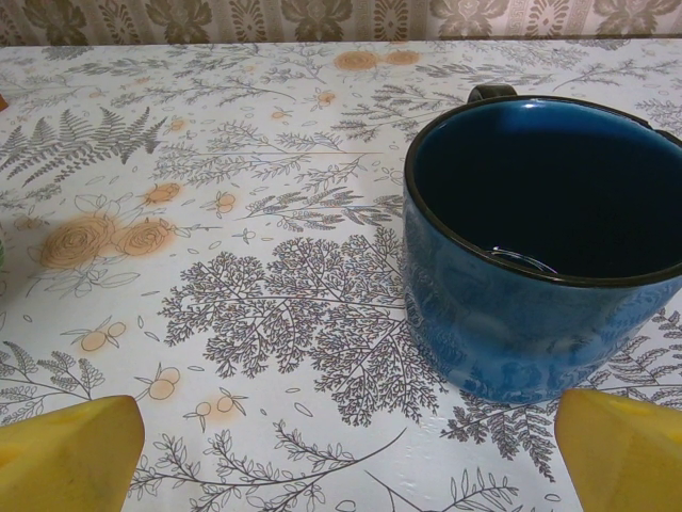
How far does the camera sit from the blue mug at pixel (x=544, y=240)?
The blue mug at pixel (x=544, y=240) sits 185 mm from the camera.
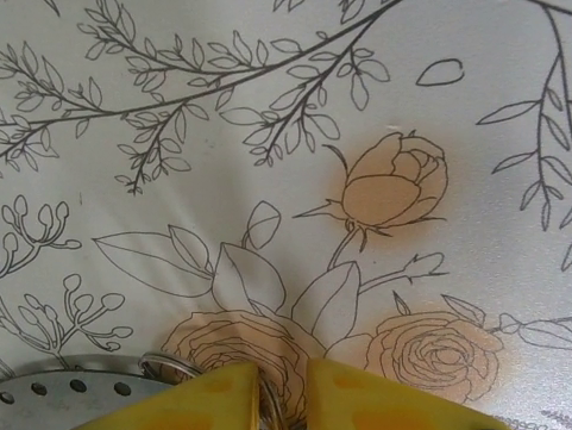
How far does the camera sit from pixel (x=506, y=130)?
Pixel (x=506, y=130) sits 73 mm from the camera.
